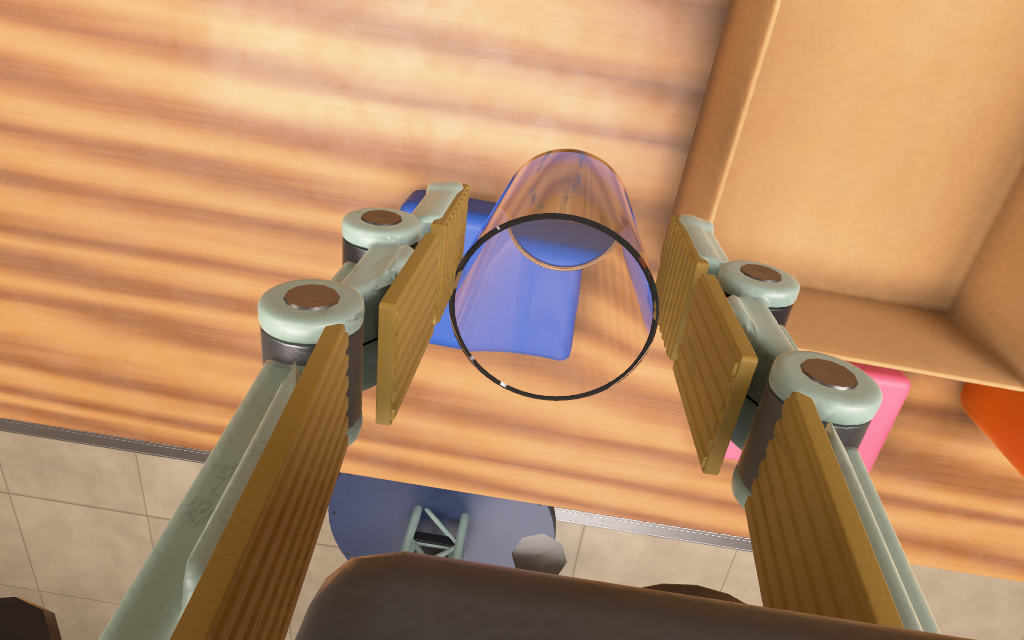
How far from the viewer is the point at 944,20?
1.571 ft

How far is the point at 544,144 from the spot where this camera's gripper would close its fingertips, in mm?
371

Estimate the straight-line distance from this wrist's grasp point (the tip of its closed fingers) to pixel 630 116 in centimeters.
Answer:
37.1

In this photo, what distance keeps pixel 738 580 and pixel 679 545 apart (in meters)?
0.20

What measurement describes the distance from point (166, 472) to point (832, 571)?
1968 mm

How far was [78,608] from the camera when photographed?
206.6cm

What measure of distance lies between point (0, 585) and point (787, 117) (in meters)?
2.57

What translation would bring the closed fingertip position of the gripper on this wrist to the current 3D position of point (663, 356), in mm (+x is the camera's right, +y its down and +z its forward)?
(130, 50, 428)

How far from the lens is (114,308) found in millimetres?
666

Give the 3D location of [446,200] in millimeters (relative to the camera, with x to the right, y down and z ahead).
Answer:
(-20, -36, 199)

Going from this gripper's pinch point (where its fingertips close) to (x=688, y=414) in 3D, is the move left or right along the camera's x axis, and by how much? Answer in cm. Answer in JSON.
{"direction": "right", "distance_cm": 2.9}

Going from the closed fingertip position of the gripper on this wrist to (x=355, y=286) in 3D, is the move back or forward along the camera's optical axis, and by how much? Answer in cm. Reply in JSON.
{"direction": "back", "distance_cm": 5.7}

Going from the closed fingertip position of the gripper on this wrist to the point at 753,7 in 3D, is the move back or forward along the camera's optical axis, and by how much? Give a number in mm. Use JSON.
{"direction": "forward", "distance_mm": 213}

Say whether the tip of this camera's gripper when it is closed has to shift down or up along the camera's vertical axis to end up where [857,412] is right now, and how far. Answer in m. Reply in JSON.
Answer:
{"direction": "down", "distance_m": 0.032}

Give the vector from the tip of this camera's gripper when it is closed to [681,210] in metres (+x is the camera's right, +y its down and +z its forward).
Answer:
(0.120, -0.072, 0.320)

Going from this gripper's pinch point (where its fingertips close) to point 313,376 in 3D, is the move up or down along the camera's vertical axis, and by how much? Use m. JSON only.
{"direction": "down", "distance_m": 0.025}

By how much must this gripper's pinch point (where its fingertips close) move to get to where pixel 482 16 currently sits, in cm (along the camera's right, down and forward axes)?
(-3.8, -22.0, 30.6)

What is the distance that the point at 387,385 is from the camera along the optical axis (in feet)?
0.48

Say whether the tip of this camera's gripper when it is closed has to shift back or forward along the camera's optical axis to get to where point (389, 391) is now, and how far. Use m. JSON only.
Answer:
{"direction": "back", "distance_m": 0.056}

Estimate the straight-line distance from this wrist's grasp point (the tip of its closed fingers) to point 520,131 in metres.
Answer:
0.37
